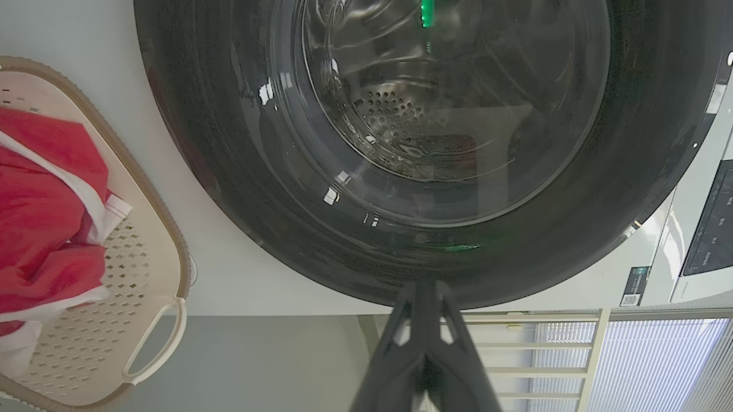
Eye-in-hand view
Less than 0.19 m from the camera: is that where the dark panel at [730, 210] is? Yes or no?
No.
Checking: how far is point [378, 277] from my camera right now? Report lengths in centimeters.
~45.5 cm.
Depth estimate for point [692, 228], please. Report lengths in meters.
~0.396 m.
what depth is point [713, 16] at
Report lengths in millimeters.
~259 mm.
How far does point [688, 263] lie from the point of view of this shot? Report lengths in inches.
~16.4 in.
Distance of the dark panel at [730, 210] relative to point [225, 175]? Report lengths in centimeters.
~55.3 cm.
